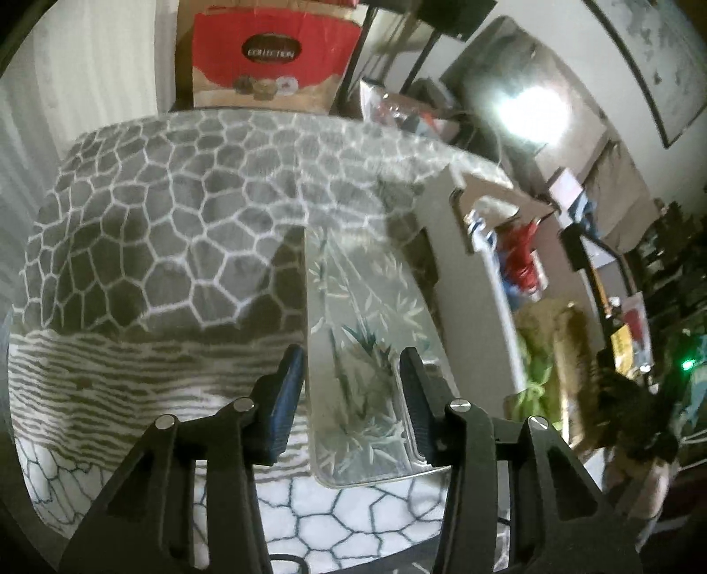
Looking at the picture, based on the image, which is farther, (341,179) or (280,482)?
(341,179)

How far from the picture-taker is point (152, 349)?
130mm

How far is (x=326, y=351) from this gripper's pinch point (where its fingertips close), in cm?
1.2

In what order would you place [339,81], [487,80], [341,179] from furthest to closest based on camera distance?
[487,80]
[339,81]
[341,179]

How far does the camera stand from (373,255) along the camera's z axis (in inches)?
7.75

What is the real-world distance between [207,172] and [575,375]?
13.48 inches

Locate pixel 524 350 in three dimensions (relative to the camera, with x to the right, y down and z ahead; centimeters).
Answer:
(12.9, 4.9, 16.9)

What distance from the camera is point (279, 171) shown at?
0.691 feet

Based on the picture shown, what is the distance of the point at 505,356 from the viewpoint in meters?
0.138

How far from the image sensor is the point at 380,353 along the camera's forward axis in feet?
0.450

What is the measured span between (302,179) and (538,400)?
10.14 inches

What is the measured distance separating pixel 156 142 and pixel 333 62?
42.6 cm

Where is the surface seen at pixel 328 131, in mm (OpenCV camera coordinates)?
(-23, -160, 251)

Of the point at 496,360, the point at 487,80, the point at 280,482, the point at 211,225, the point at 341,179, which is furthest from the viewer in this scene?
the point at 487,80

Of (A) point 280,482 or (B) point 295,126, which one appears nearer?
(A) point 280,482

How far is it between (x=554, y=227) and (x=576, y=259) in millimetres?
100

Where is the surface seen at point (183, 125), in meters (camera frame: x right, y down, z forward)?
(-0.166, -0.158, 0.198)

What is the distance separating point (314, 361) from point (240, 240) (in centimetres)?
10.4

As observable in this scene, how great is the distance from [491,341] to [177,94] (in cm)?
76.8

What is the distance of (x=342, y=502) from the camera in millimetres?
128

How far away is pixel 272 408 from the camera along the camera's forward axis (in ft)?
0.251

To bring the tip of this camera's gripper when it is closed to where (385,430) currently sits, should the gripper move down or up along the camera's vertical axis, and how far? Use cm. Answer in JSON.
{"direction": "down", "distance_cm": 3.2}

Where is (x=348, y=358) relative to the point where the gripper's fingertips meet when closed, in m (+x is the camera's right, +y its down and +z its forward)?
(-0.001, 0.001, 0.000)

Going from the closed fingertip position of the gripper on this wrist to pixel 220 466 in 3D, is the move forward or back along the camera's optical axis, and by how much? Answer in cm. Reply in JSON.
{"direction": "back", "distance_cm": 8.0}

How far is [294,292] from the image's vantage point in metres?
0.176

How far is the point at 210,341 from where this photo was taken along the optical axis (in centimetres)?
14.6

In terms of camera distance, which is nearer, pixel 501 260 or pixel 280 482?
pixel 280 482
